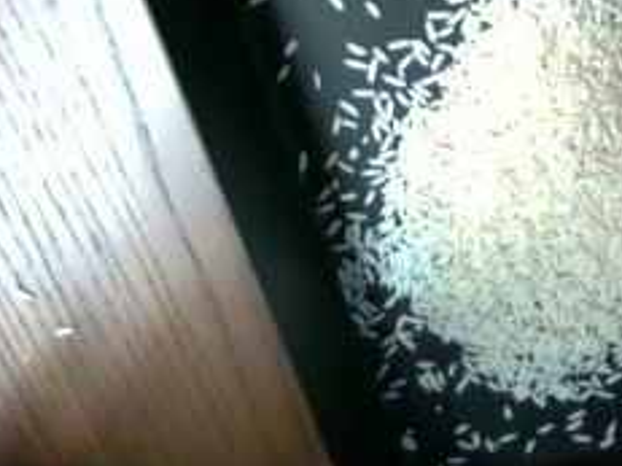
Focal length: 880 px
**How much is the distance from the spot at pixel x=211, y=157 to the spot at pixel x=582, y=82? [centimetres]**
10.7

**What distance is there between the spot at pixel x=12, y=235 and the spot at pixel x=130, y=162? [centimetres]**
4.9

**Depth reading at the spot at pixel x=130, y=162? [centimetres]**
28.0

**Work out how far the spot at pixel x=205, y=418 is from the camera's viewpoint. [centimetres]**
31.8

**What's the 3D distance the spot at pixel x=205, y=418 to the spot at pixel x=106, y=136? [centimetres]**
10.6

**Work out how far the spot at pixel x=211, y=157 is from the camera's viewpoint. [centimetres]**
25.2

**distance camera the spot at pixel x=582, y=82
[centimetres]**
24.1

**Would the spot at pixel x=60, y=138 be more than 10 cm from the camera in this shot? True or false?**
True.

